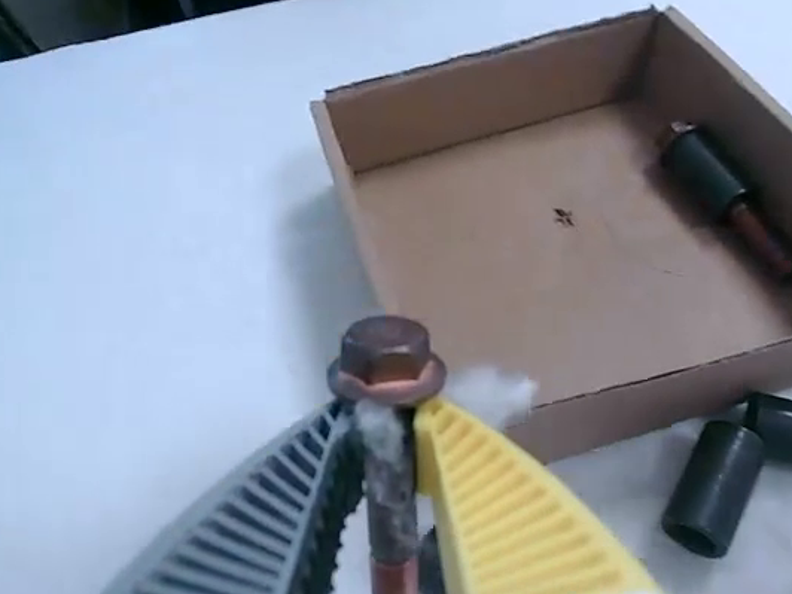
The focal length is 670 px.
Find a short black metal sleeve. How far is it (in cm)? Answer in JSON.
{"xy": [715, 486], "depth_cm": 18.7}
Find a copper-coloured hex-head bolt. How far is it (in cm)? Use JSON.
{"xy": [387, 365], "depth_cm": 11.7}
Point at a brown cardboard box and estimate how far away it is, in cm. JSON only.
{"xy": [642, 320], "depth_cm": 24.0}
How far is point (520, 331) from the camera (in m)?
0.24
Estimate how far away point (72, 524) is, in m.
0.23
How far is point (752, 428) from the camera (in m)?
0.20
